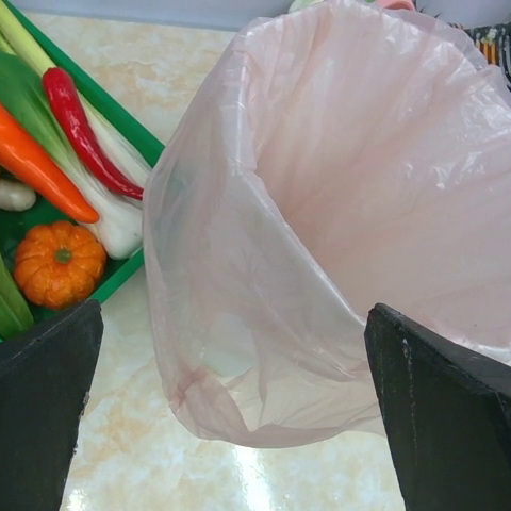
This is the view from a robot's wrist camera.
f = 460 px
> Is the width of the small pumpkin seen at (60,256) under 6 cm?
nope
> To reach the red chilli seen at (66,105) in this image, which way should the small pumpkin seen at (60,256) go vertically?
up
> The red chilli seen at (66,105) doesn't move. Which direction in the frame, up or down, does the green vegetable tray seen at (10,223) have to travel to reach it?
up
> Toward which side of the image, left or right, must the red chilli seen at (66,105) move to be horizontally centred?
right
